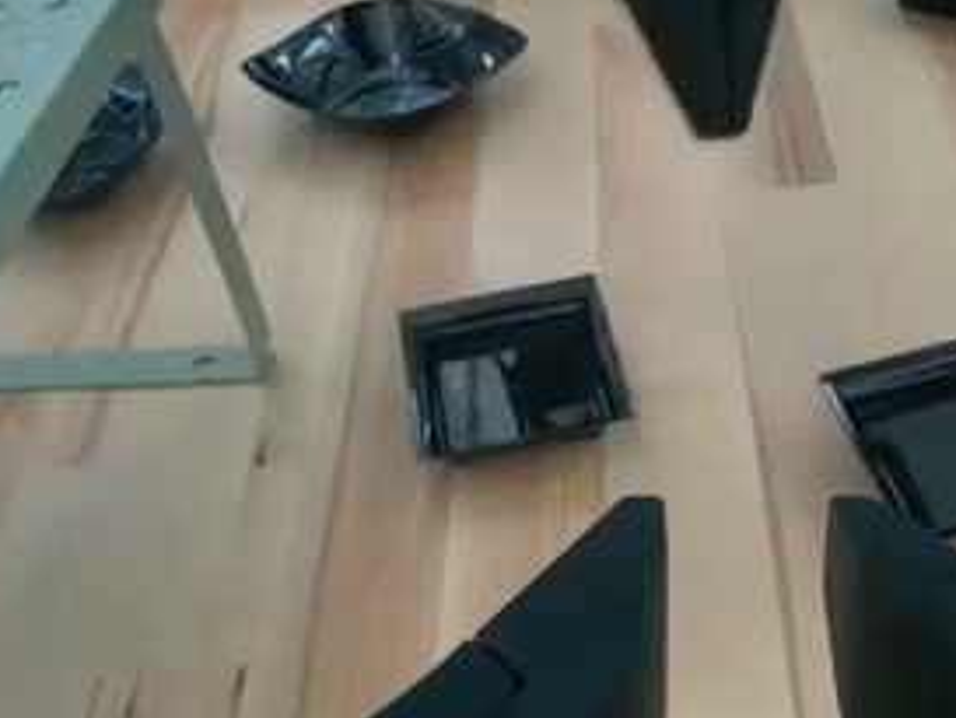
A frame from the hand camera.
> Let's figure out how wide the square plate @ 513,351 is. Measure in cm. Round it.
Best guess: 6 cm.
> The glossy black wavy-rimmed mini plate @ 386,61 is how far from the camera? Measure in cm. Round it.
That's 45 cm.
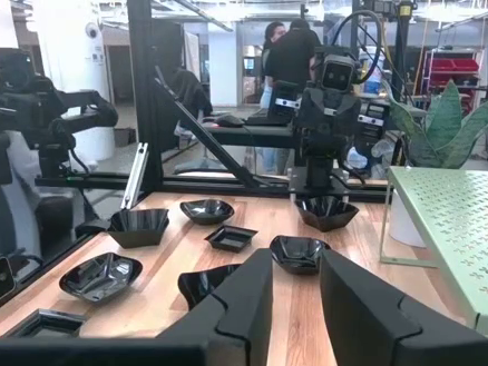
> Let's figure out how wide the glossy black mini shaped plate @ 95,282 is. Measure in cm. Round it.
Best guess: 8 cm.
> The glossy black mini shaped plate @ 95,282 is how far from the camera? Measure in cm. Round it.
That's 42 cm.
